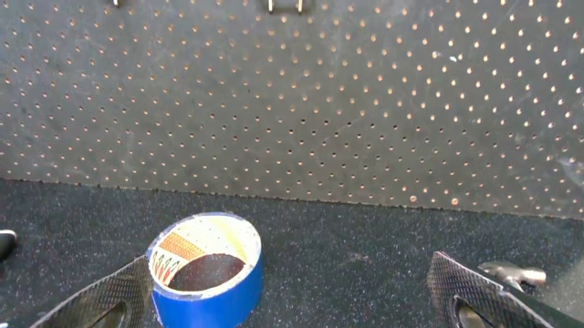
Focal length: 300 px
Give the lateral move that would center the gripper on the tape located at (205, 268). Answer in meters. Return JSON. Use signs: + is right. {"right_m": -0.082}
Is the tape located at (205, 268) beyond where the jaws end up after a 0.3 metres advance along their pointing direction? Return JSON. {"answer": false}
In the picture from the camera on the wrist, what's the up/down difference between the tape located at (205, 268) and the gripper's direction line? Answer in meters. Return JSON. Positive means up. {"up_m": -0.143}
